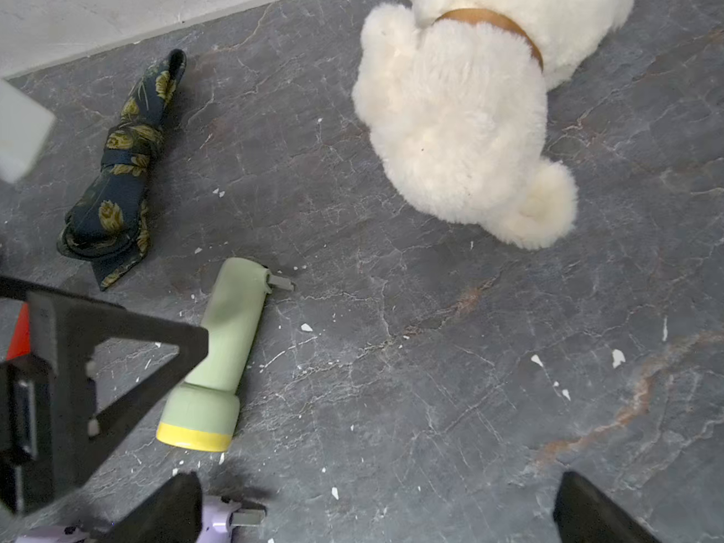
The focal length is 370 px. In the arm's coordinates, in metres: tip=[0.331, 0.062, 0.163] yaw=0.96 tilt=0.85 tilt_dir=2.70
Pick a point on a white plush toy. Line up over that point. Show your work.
White plush toy: pixel (452, 85)
Going straight down, the gripper lands at: (430, 456)
Error right in the image ≈ 0.025 m
Error up in the image ≈ 0.171 m
Image right, in the arm's axes = (cos(yaw), sin(yaw)) = (cos(0.96), sin(0.96)) = (0.574, 0.819)
Image up, in the arm's axes = (-sin(yaw), cos(yaw)) = (-0.819, 0.574)
Move = error right × image right + error up × image up = 0.025 × (0.574, 0.819) + 0.171 × (-0.819, 0.574) = (-0.126, 0.119) m
Target = tip + move = (0.331, 0.062) + (-0.126, 0.119) = (0.205, 0.181) m
Length of the move = √((-0.126)² + 0.119²) = 0.173 m
Already lined up (within 0.02 m)? 0.173 ≥ 0.02, so no
